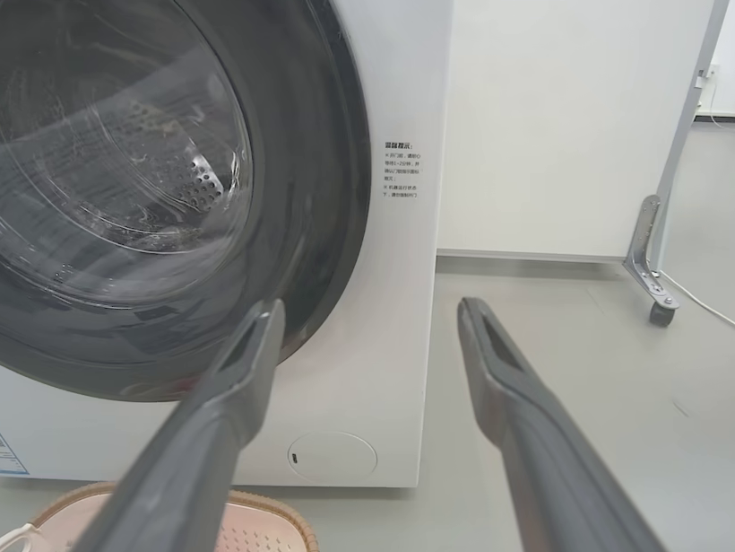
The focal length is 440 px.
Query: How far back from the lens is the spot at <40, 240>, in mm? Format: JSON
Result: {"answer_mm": 438}
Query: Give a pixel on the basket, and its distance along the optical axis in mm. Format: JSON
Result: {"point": [261, 549], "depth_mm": 434}
